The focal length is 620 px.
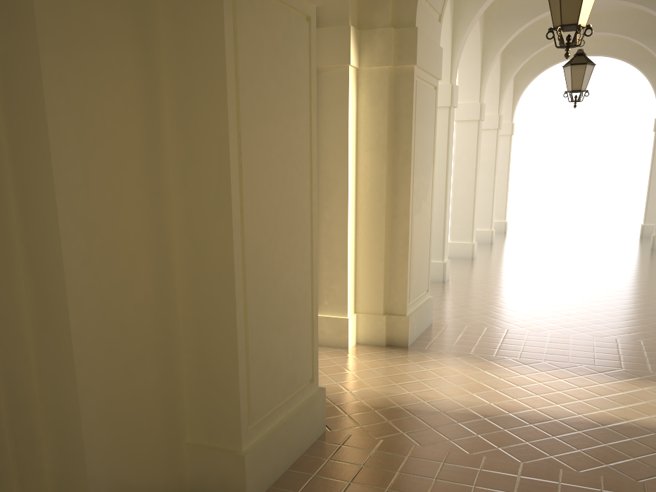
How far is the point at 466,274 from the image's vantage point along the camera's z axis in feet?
46.8

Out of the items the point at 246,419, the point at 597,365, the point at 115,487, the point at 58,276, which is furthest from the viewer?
the point at 597,365

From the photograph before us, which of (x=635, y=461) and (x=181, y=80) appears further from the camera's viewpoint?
(x=635, y=461)

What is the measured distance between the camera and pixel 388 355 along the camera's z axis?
26.0 ft

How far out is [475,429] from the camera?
5557 mm

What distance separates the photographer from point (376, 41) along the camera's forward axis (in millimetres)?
7966

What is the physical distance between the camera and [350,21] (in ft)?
25.7

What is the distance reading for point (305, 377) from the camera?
204 inches

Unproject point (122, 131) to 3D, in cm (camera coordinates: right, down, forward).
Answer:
(-119, -65, 369)

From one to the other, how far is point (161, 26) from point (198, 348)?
6.73 ft

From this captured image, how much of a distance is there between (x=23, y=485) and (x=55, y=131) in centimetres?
197

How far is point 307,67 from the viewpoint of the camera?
4.99m

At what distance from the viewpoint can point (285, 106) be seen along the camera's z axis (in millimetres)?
4651

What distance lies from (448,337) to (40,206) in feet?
21.7

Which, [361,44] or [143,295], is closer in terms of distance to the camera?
[143,295]

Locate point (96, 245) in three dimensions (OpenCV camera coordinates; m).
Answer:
(-1.30, 0.00, 3.48)

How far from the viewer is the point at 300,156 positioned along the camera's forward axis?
4933mm

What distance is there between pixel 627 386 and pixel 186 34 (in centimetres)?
577

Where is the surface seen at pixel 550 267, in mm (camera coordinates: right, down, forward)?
(5506, 536, 15395)

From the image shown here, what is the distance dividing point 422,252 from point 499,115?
12384 millimetres

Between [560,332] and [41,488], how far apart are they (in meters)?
7.61

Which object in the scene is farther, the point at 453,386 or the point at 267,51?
the point at 453,386

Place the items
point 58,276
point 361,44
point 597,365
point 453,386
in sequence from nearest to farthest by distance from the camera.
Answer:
point 58,276 → point 453,386 → point 597,365 → point 361,44
